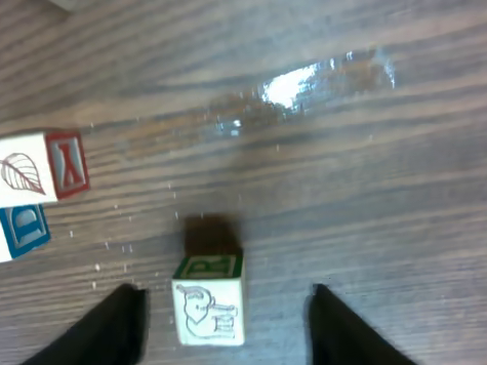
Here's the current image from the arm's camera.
TCP to the pale wooden cube at pixel (35, 164) along tool axis (millimetres): 58
tool-frame planar fingertip move to the pale wooden cube at pixel (35, 164) (millimetres): left 75 / up 19
